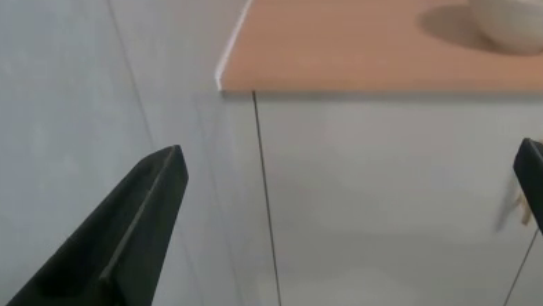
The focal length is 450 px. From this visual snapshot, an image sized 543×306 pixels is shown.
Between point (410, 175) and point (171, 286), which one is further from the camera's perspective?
point (410, 175)

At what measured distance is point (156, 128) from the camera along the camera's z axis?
0.328 metres

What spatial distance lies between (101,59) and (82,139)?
1.82 inches

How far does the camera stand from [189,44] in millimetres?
392

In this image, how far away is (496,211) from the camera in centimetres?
59.6

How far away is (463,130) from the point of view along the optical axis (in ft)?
1.691

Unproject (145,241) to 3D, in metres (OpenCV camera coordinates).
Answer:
(-0.027, 0.019, 0.100)

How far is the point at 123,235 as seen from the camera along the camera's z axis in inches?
3.61

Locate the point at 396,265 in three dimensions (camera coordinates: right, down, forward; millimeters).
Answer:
(199, 179, 688)

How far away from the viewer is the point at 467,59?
1.581ft

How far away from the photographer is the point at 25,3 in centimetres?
19.6

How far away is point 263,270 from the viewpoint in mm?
717

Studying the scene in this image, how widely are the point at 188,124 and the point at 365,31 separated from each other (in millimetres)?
279

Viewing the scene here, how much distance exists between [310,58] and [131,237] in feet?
1.389

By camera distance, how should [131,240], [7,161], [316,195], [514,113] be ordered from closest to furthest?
[131,240], [7,161], [514,113], [316,195]

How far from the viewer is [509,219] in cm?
60.4

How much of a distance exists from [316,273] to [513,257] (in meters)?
0.313

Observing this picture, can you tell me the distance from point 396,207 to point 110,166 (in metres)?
0.437

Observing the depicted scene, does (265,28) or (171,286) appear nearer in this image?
(171,286)

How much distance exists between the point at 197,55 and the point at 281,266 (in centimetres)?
40.7

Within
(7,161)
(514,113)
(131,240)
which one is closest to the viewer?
(131,240)

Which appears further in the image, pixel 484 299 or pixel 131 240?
pixel 484 299

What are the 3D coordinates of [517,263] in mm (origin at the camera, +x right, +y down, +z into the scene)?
(393, 177, 666)
